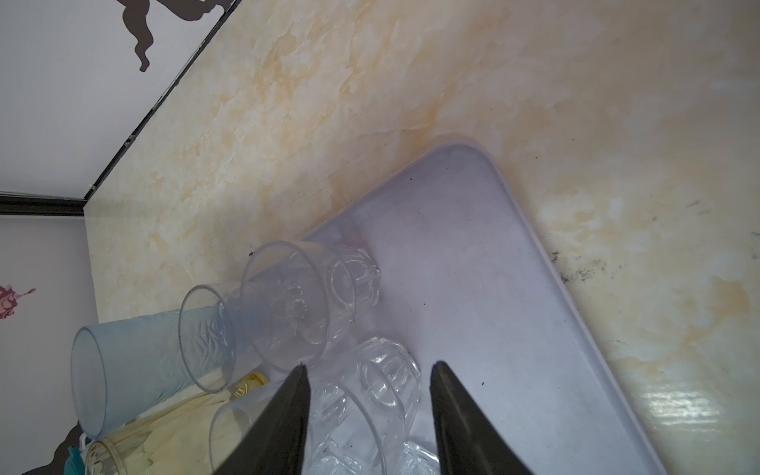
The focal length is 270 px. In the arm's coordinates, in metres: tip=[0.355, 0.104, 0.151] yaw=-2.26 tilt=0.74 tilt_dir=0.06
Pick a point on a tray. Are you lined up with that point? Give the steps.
Tray: pixel (476, 304)
Going straight down, the gripper lands at: (456, 301)
Gap right in the image ≈ 0.016 m
Gap up in the image ≈ 0.000 m
Image right, in the arm's axes = (cos(yaw), sin(yaw)) = (cos(-2.26), sin(-2.26)) = (-0.636, -0.772)
Image up, in the arm's axes = (-sin(yaw), cos(yaw)) = (0.772, -0.636)
Move = gap right · image right + gap up · image up = 0.016 · (-0.636, -0.772) + 0.000 · (0.772, -0.636) = (-0.010, -0.012) m
Target = tip + move = (0.355, 0.104) + (-0.010, -0.012) = (0.345, 0.092) m
Length of the move = √((-0.010)² + (-0.012)²) = 0.016 m
Lined up (within 0.02 m)? 0.016 < 0.02, so yes
